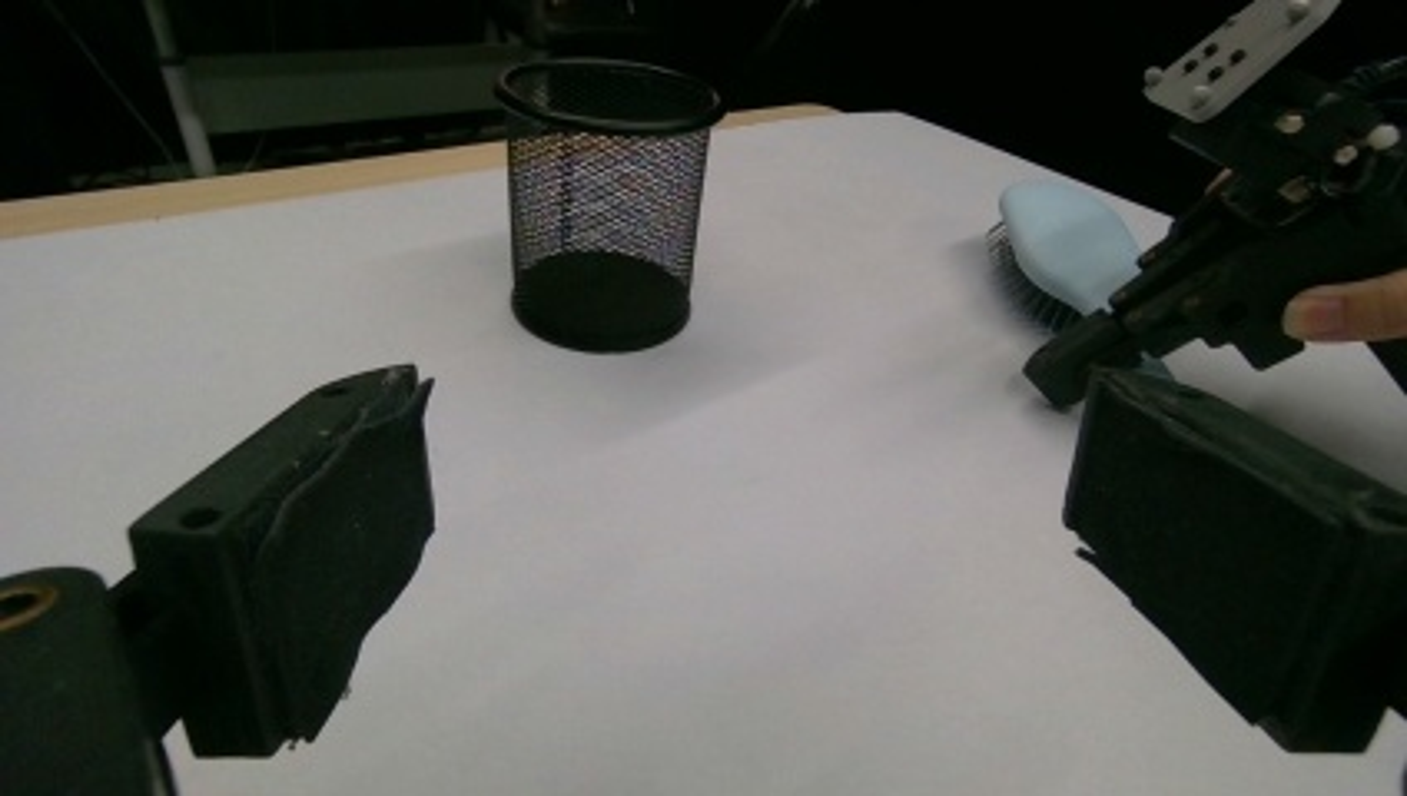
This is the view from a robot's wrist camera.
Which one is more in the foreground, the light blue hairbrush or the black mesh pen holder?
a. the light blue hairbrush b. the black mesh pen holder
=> b
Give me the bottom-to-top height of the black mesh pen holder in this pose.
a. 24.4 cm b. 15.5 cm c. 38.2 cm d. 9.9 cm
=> d
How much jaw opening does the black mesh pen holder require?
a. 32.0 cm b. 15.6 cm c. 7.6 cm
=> c
